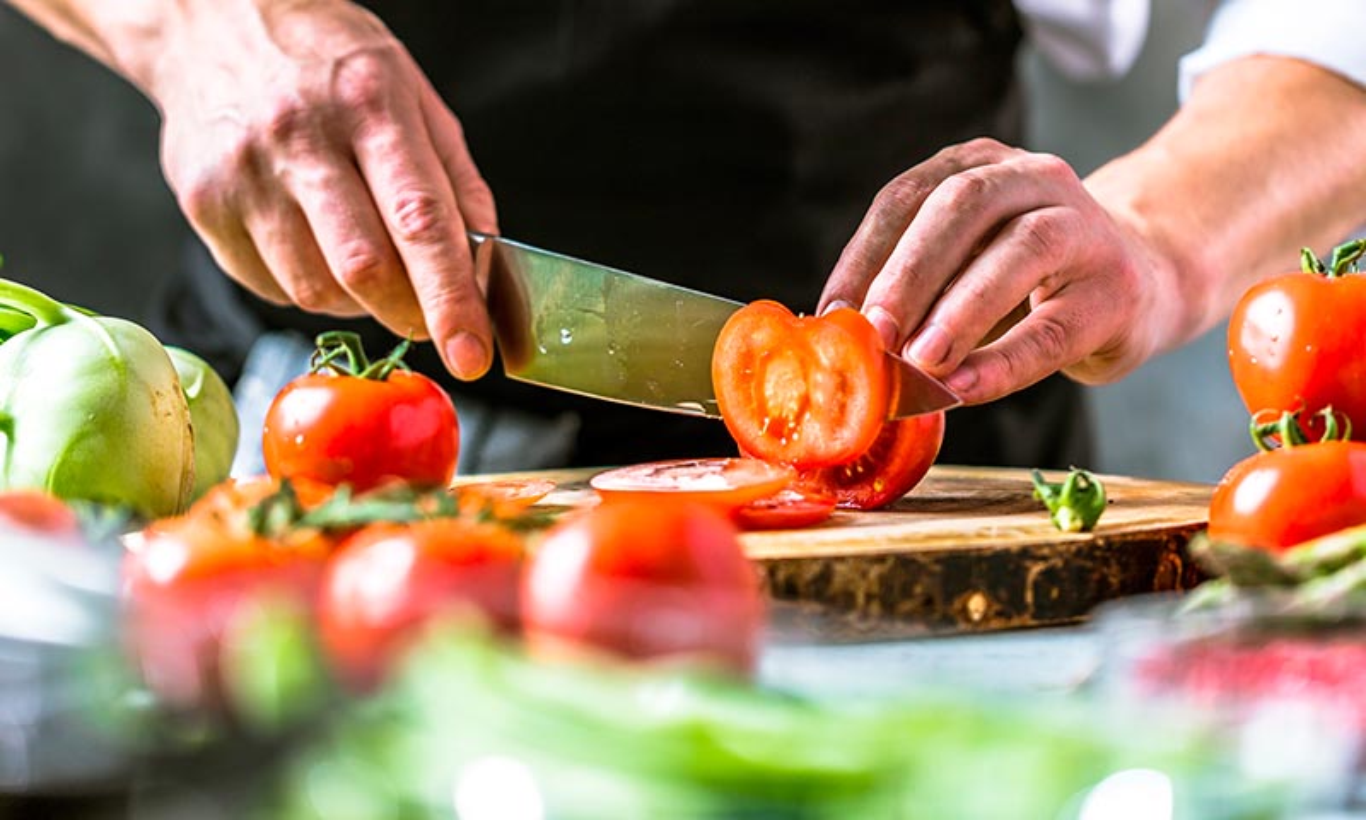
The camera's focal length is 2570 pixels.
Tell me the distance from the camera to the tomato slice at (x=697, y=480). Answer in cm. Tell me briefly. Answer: Roughly 93.6 centimetres from the viewpoint.
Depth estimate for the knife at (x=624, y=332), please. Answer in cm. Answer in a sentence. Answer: Its depth is about 101.9 centimetres.
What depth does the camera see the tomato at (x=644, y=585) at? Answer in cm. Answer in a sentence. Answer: It's about 63.6 centimetres away.
